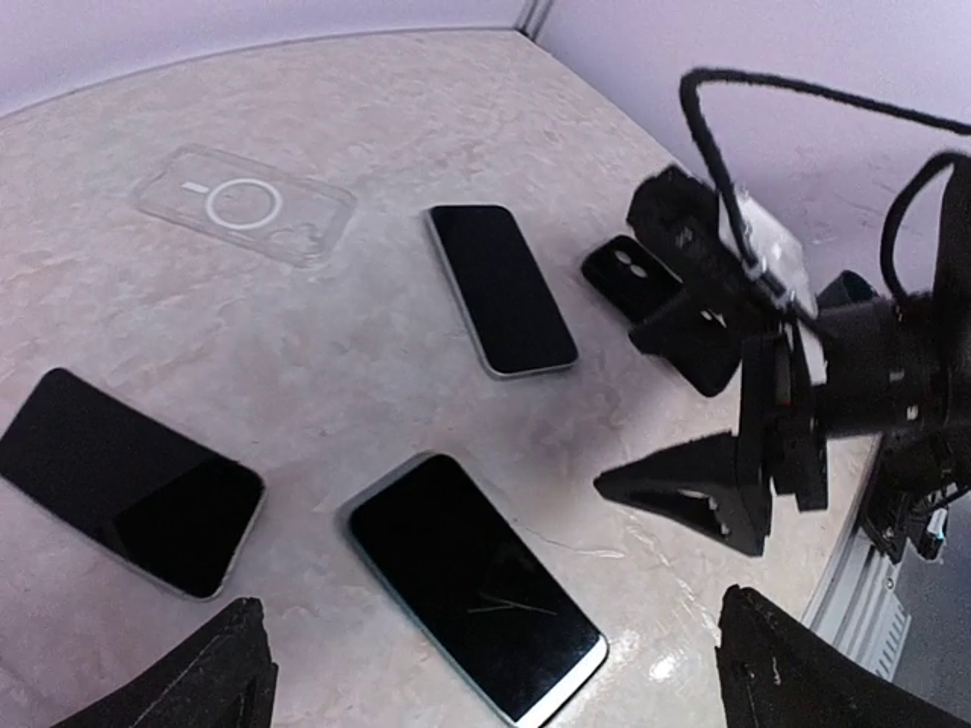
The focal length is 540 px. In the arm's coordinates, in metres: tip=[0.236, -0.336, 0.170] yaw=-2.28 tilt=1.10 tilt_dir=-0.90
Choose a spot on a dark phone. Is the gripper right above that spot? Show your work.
Dark phone: at (160, 499)
Going straight down, the gripper lands at: (372, 664)
Gap right in the picture: about -0.109 m
Gap up in the picture: about 0.062 m
Picture right, in the arm's axes = (cos(yaw), sin(yaw)) = (cos(-2.28), sin(-2.28)) = (-0.651, -0.759)
Picture up, in the arm's axes = (-sin(yaw), cos(yaw)) = (0.759, -0.651)
Move = gap right * picture right + gap up * picture up = -0.109 * (-0.651, -0.759) + 0.062 * (0.759, -0.651) = (0.118, 0.042) m
Goal = tip + move = (0.236, -0.336) + (0.118, 0.042) = (0.354, -0.294) m
Length of the move = sqrt(0.118^2 + 0.042^2) = 0.125 m
Lined up (within 0.02 m)? 0.125 >= 0.02, so no
